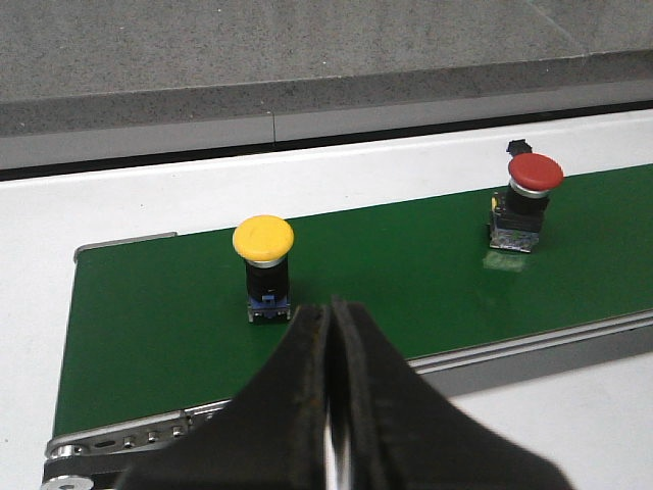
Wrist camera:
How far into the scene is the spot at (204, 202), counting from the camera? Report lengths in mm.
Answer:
Depth: 537 millimetres.
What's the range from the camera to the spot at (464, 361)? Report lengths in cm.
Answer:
Looks like 34.9 centimetres.
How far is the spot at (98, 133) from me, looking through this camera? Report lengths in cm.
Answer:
The camera is 54.3 centimetres from the spot at (98, 133).
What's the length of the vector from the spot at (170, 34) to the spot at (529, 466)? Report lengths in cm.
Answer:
Close to 63.2 centimetres.
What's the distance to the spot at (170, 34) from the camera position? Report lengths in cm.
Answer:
60.0 centimetres from the camera.
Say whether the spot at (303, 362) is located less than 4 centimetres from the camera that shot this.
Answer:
No.
